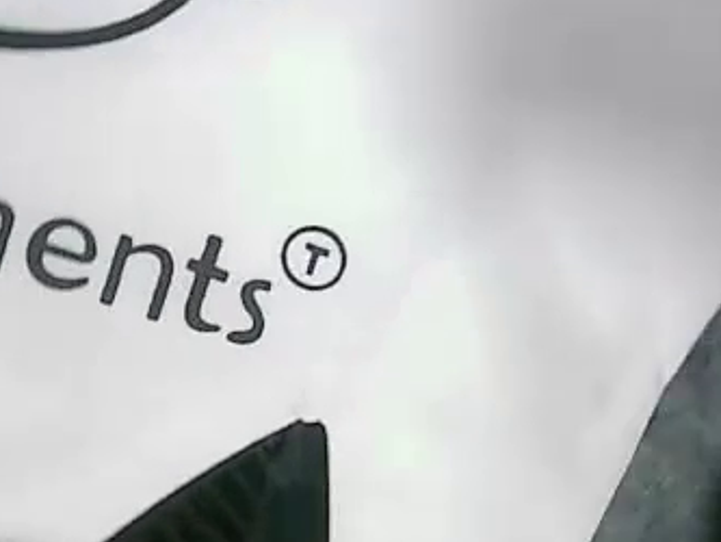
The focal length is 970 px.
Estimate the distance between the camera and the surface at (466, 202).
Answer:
173 mm
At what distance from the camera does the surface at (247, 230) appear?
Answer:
180 mm
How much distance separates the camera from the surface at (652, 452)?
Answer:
192 mm
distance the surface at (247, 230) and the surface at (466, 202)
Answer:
40 mm
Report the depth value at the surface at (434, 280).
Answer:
176 mm
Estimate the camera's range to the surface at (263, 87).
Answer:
173 mm
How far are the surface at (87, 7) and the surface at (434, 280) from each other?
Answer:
77 mm
